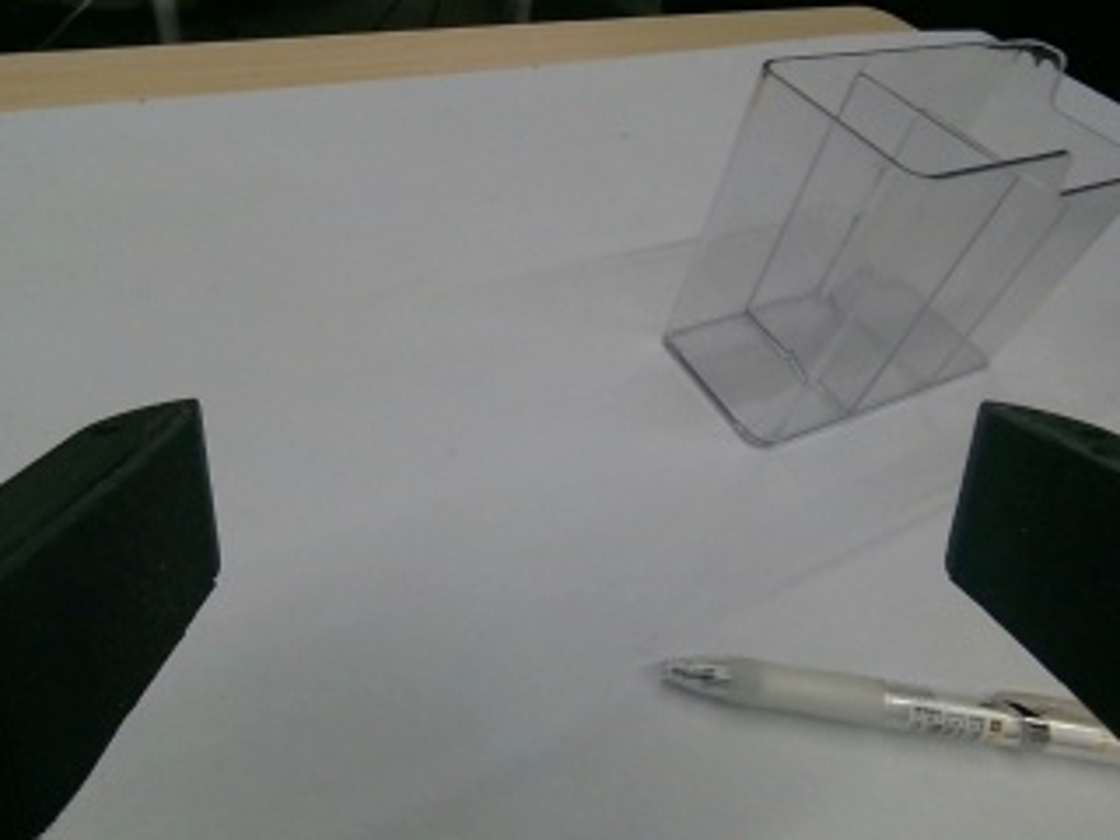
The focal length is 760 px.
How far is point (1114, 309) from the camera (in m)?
0.346
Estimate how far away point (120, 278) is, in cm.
25.8
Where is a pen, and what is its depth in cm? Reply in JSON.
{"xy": [1013, 719], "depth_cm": 19.6}
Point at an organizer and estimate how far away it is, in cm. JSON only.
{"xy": [922, 194], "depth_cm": 17.8}
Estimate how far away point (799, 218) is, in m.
0.210
